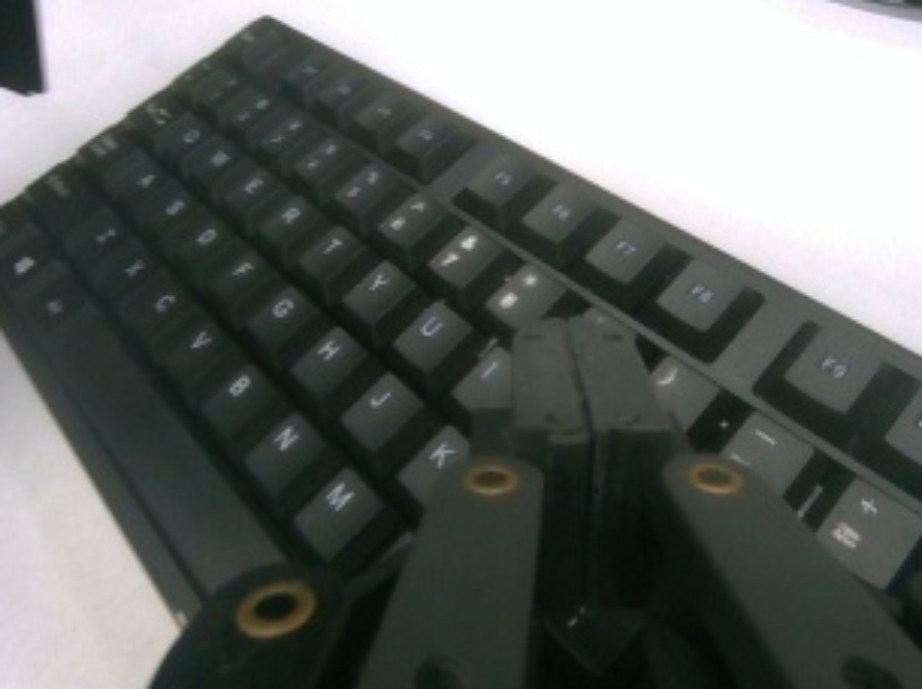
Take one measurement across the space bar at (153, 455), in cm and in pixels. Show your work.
Real size ~ 1.7 cm
Edges: (122, 479), (185, 433)
Size in pixels = sqrt((185 - 122)**2 + (479 - 433)**2) = 78 px
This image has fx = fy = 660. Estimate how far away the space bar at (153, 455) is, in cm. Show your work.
Depth = focal length * real size / size in pixels = 660 * 1.7 / 78 = 14.4 cm
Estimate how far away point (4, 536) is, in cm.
15.8
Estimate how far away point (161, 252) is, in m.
0.178
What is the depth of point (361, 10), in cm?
25.9
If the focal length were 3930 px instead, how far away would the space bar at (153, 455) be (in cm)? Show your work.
Depth = focal length * real size / size in pixels = 3930 * 1.7 / 78 = 85.7 cm
